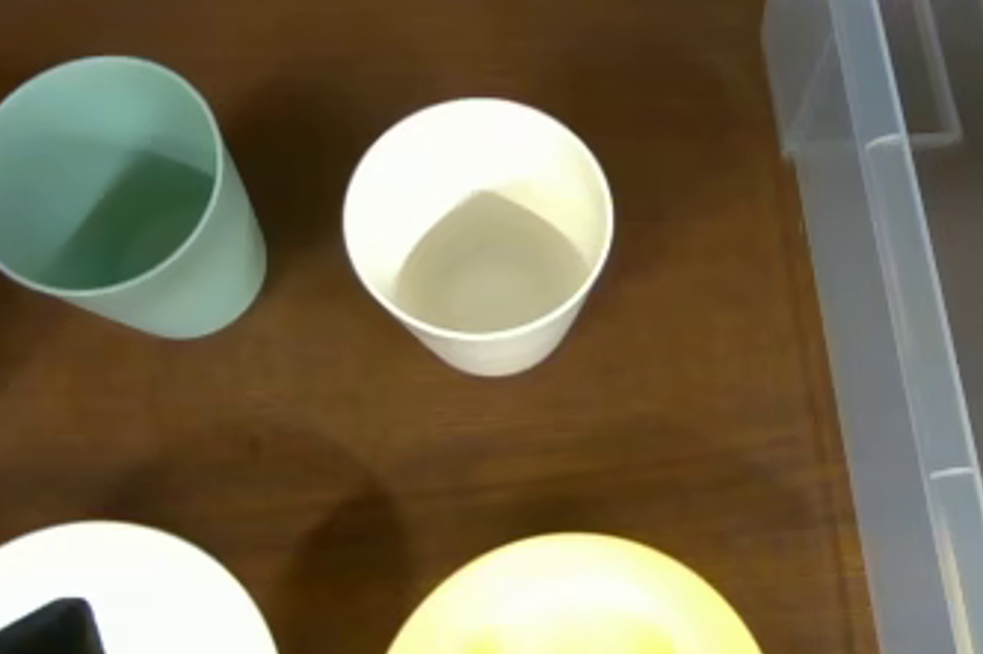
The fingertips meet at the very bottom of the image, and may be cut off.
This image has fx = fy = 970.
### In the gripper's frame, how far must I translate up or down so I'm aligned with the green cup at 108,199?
The gripper should go 1.7 inches down.

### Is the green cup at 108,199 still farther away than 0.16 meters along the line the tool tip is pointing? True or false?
true

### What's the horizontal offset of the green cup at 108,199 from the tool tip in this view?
Looks like 6.6 inches to the left.

